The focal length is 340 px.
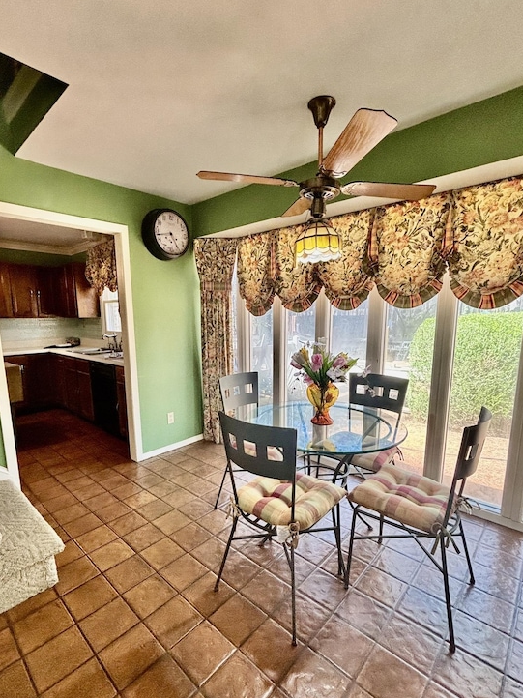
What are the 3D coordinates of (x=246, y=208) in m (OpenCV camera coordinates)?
(-0.14, -1.21, 3.04)

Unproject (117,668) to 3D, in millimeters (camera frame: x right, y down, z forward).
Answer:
(-591, 1309, 1266)

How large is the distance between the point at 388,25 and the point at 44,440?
14.5 feet

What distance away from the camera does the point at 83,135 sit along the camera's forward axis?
82.8 inches

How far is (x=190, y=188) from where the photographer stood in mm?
3063

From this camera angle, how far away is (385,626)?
149 cm

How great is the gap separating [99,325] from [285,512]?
4431 millimetres

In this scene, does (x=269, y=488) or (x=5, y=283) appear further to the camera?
(x=5, y=283)

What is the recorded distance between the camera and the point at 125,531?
2149 millimetres

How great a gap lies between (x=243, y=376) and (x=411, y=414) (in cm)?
138

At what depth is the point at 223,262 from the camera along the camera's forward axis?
11.5 ft

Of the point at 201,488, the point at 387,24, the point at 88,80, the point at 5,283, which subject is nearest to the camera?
the point at 387,24

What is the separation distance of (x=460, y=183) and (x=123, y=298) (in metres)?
2.66

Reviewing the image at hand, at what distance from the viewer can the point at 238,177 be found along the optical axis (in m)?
1.66

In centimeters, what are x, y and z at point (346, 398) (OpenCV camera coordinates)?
(76, 46, 304)

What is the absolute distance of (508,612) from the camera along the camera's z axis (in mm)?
1586

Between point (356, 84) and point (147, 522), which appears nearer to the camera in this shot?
point (356, 84)

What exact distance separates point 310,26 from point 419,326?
1.94m

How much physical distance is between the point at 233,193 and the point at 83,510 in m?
2.91

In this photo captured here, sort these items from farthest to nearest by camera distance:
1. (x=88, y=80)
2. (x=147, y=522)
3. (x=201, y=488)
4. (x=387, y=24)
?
(x=201, y=488), (x=147, y=522), (x=88, y=80), (x=387, y=24)

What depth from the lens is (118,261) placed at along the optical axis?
3039mm

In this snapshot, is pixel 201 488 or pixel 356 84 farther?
pixel 201 488

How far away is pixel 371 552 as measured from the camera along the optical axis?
201 cm
